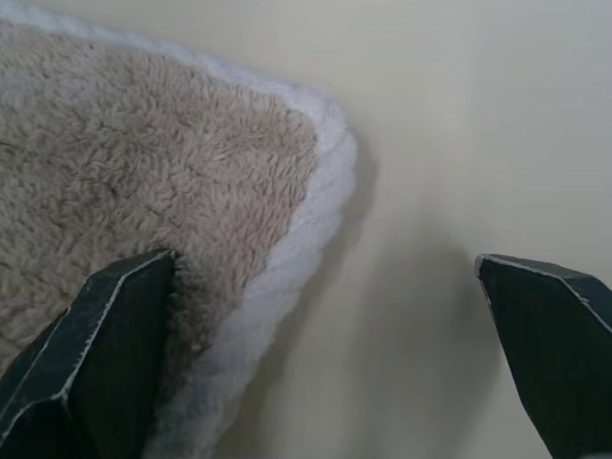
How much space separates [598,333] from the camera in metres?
0.067

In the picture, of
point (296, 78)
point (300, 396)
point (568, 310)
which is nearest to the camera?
point (568, 310)

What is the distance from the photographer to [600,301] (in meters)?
0.070

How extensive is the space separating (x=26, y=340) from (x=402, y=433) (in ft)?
0.242

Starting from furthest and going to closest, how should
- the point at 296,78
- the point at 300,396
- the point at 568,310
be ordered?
the point at 296,78 > the point at 300,396 > the point at 568,310

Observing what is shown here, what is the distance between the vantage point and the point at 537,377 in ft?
0.269

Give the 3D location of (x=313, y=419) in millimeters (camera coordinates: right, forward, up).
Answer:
(1, 93, -37)

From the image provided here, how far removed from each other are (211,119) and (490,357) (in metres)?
0.081

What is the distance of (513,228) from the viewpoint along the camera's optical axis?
0.379 ft

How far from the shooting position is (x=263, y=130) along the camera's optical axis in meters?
0.110

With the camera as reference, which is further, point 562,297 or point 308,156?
point 308,156

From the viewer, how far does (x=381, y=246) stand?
10.8cm

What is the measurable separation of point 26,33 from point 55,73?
1.6 cm

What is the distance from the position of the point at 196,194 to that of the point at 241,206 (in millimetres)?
10

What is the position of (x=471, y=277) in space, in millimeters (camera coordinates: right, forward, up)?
(38, 110, -11)

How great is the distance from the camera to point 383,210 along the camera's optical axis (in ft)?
0.362

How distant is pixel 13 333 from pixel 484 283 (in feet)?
0.312

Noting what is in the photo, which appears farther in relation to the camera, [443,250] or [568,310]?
[443,250]

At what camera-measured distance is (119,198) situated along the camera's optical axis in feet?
0.322

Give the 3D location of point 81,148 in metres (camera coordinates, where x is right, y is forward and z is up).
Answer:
(-0.048, 0.100, 0.017)

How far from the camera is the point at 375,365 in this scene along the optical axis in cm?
10.0

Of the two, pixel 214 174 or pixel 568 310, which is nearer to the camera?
pixel 568 310

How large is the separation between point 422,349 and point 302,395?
28 millimetres
